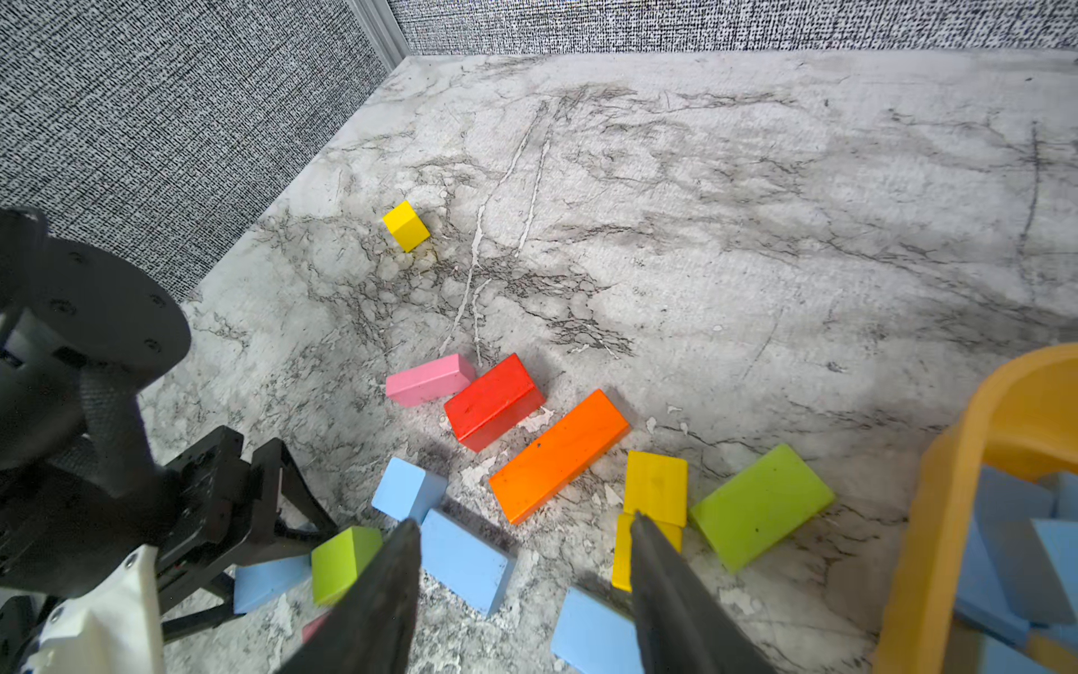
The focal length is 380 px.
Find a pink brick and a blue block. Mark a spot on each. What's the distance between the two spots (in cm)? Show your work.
Pink brick: at (443, 377), depth ≈ 27.6 cm
Blue block: at (466, 563), depth ≈ 22.1 cm
Offset across the image ≈ 9.8 cm
Depth offset = 27.6 - 22.1 = 5.5 cm
Distance = sqrt(offset across the image^2 + depth offset^2) = sqrt(9.8^2 + 5.5^2) = 11.2 cm
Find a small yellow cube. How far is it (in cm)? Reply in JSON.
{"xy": [402, 221], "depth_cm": 38.1}
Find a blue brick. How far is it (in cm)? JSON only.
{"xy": [593, 642], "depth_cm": 18.5}
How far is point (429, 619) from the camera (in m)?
0.227
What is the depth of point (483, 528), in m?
0.242
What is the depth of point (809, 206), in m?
0.274
